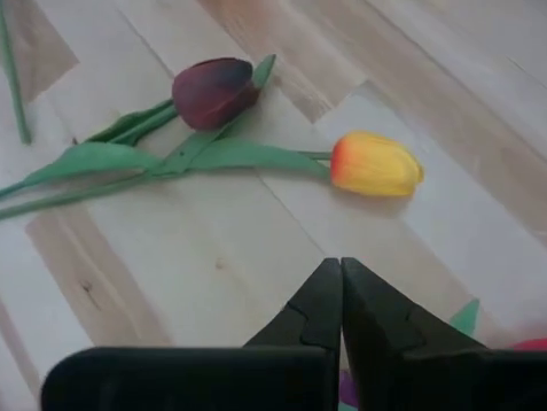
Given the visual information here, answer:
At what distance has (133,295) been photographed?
0.723 ft

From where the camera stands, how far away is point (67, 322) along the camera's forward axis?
0.226m

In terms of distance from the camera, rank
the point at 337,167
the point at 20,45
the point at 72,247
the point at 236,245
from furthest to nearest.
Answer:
the point at 20,45 > the point at 72,247 > the point at 236,245 > the point at 337,167

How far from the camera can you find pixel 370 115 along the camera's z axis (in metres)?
0.212

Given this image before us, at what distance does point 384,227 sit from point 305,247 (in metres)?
0.044

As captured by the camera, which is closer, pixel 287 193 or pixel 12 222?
pixel 287 193

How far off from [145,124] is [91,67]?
69 mm

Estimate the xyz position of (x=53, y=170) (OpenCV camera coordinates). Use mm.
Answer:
(-133, -21, 237)

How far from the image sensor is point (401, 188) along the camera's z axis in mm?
175

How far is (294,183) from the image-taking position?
21.4cm

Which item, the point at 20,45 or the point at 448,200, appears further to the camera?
the point at 20,45

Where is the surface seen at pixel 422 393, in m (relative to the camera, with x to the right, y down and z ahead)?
(0.020, 0.025, 0.048)

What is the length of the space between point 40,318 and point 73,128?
4.74 inches

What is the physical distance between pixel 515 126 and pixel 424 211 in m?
0.069

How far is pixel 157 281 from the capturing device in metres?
0.219

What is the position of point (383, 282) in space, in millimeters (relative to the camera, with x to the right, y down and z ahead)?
(25, 18, 83)

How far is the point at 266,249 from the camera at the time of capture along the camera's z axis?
20.9cm

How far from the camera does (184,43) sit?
251 mm

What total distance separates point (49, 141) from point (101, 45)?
75 millimetres

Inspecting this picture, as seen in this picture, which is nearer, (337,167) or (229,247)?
(337,167)

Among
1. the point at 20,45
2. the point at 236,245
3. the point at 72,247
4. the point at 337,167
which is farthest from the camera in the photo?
the point at 20,45

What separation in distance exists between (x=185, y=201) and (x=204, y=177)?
18 millimetres

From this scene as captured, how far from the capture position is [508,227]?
0.183 m
